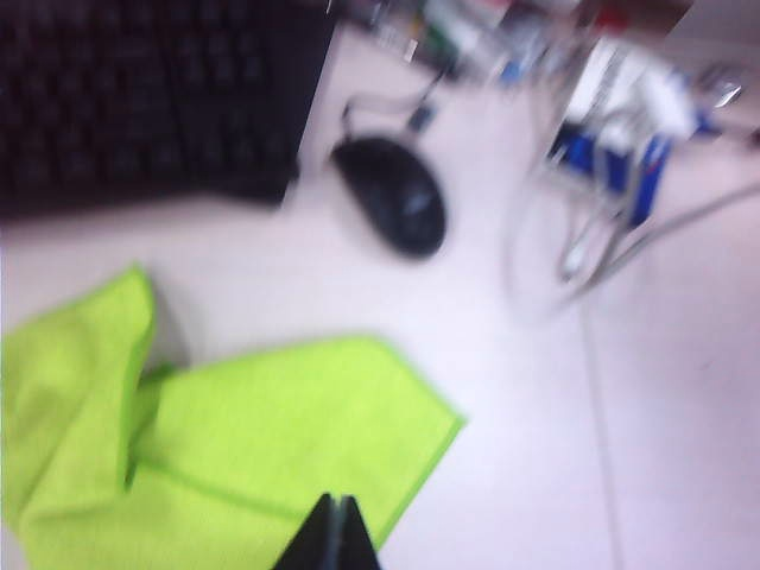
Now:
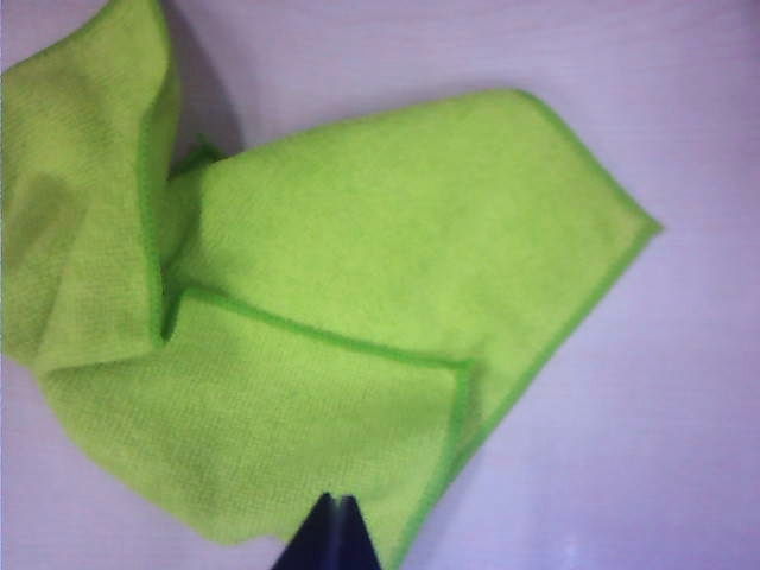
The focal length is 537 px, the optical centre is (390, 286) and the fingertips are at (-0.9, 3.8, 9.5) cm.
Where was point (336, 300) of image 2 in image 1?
[247, 471]
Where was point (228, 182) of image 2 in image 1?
[179, 390]
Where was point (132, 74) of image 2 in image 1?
[122, 324]
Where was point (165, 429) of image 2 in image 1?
[110, 566]
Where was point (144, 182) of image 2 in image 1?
[124, 389]
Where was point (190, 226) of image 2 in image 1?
[148, 419]
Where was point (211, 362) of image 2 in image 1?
[150, 516]
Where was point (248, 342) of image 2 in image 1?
[179, 501]
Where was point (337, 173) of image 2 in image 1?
[254, 385]
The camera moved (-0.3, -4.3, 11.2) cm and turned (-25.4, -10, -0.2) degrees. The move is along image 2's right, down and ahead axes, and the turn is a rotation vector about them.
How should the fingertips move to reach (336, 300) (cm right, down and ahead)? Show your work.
Match in image 1: (247, 471)
Lens distortion: small
Corrected for the turn = (247, 471) rotated by (25.4, 10, 0.2) degrees = (349, 223)
Shift in y = 223 − 300 = -77 px
Pixels from centre = 223 − 286 = -63 px
Depth = (focal length × move down − pixels from centre × move ahead) / shift = (537 × (-4.3) − (-63) × 11.2) / (-77) = (-2309.1 − (-705.6)) / (-77) = -1603.5 / (-77) = 20.8 cm
Right of the camera = (x − centre x) × depth / focal length = (336 − 390) × 20.8 / 537 = -2.1 cm
Down from the camera = (y − centre y) × depth / focal length = (300 − 286) × 20.8 / 537 = 0.5 cm
From the fingertips = (right, down, depth) − fingertips = (-2.1, 0.5, 20.8) − (-0.9, 3.8, 9.5) = (-1.2, -3.3, 11.3) cm
Is that point where the fingertips would close? no
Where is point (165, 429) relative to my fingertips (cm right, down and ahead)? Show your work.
Match in image 1: (110, 566)
Lens distortion: small
Corrected for the turn = (110, 566) rotated by (25.4, 10, 0.2) degrees = (244, 296)
Shift in y = 296 − 429 = -133 px
Pixels from centre = 296 − 286 = 10 px
Depth = (focal length × move down − pixels from centre × move ahead) / shift = (537 × (-4.3) − 10 × 11.2) / (-133) = (-2309.1 − 112) / (-133) = -2421.1 / (-133) = 18.2 cm
Right of the camera = (x − centre x) × depth / focal length = (165 − 390) × 18.2 / 537 = -7.6 cm
Down from the camera = (y − centre y) × depth / focal length = (429 − 286) × 18.2 / 537 = 4.8 cm
From the fingertips = (right, down, depth) − fingertips = (-7.6, 4.8, 18.2) − (-0.9, 3.8, 9.5) = (-6.7, 1.0, 8.7) cm
Is that point where the fingertips would close? no
